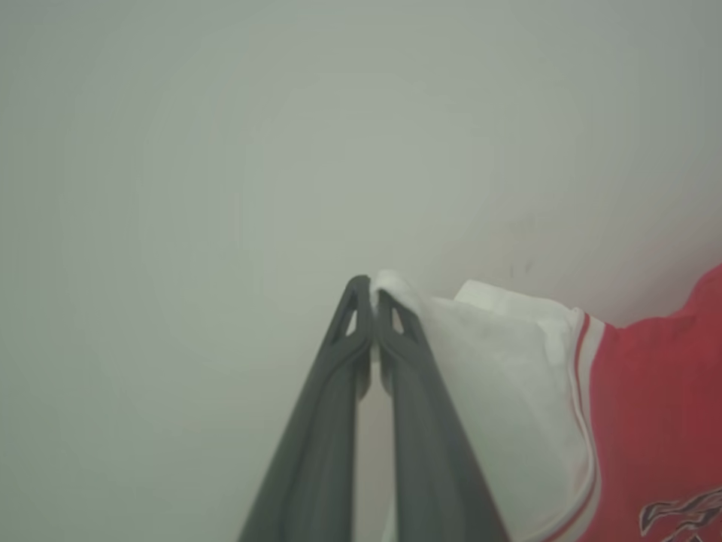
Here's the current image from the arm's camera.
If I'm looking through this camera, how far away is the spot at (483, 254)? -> 25.0 centimeters
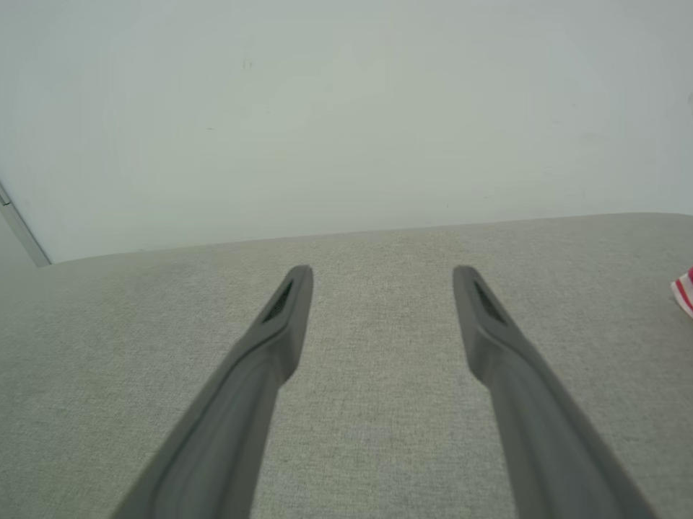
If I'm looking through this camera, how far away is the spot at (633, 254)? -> 33.3 centimeters
